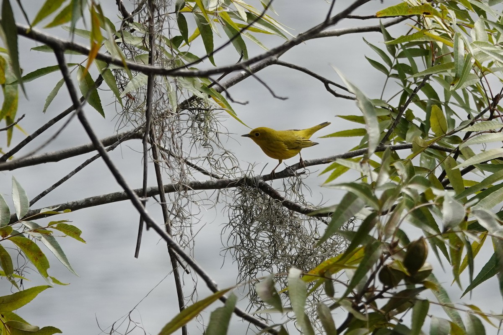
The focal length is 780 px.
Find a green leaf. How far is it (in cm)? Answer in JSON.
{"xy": [366, 114], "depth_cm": 94.8}
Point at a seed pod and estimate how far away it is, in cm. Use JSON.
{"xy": [415, 256], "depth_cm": 95.7}
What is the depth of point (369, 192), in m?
0.94
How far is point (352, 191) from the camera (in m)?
0.94
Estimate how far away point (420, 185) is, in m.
1.00
